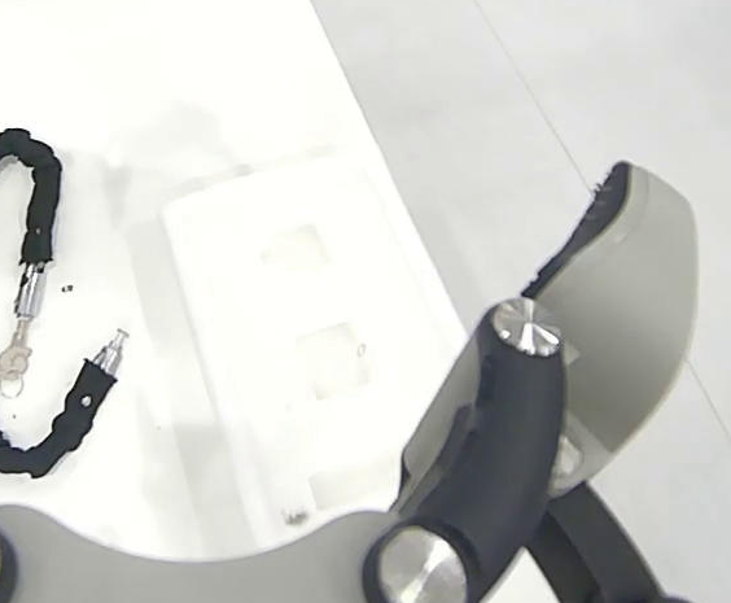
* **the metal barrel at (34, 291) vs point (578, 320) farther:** metal barrel at (34, 291)
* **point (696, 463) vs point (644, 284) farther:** point (696, 463)
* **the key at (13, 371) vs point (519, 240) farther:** point (519, 240)
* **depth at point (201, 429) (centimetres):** 50.0
